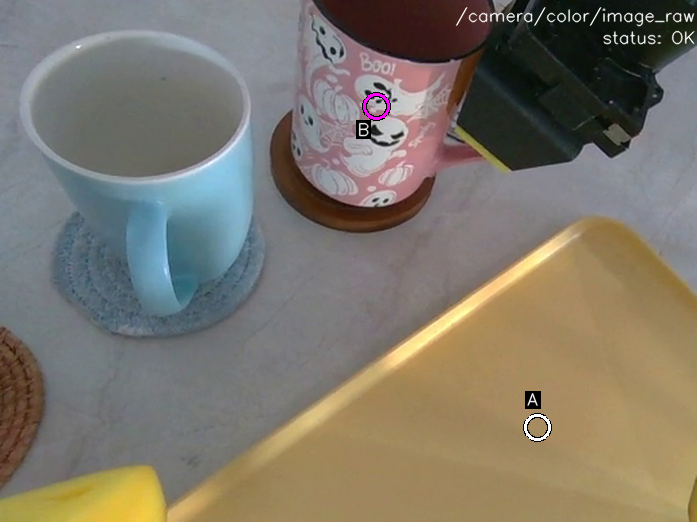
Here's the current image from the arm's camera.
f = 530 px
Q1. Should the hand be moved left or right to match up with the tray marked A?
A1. right

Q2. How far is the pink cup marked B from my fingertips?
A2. 19.5 cm

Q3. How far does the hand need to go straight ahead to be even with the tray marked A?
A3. 16.2 cm

